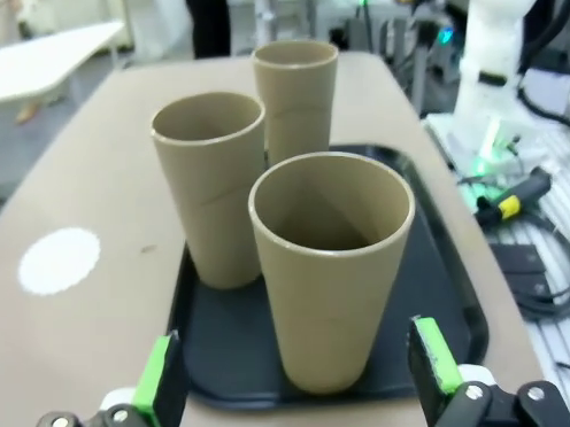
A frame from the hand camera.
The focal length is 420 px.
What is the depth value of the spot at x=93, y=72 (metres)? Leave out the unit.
3.511
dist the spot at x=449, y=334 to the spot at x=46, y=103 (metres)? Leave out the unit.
3.602
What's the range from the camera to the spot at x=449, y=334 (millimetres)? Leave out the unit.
326
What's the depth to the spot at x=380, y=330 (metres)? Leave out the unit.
0.338
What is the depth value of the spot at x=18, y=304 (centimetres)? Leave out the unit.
36.1
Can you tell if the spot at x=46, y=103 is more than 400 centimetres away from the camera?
no
